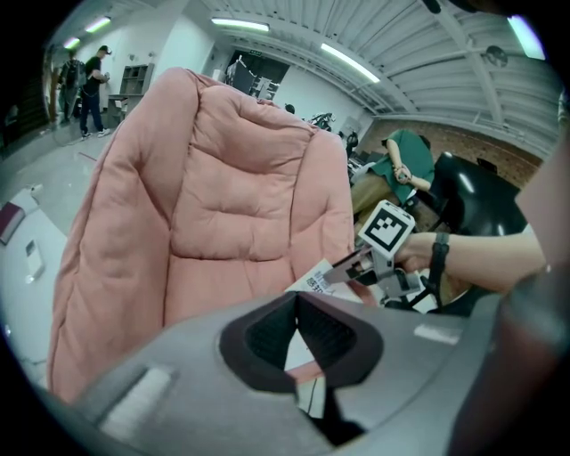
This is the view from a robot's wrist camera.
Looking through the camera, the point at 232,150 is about 320 mm away.
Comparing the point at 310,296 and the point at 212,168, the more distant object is the point at 212,168.
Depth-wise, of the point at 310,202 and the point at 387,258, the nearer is the point at 387,258.
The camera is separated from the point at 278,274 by 408 mm.
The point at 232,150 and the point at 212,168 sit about 71 mm from each other.
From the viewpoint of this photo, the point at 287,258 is 446 mm away.
